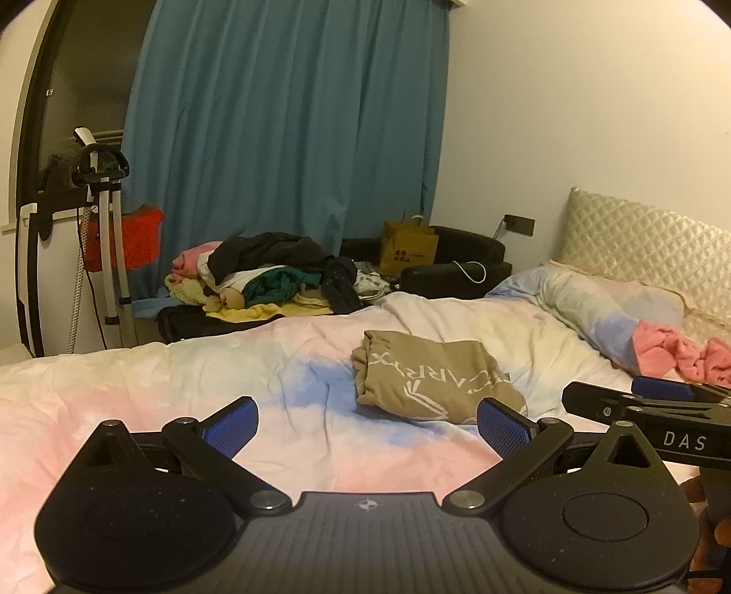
What depth would a depth sensor at the camera report for the tan shirt seen at [429, 379]?
Answer: 52.1 centimeters
For this image, determine the depth of pixel [315, 308].
Answer: 130.3 centimeters
Find the distance between pixel [290, 154] and the camera.
Answer: 149.2 centimeters
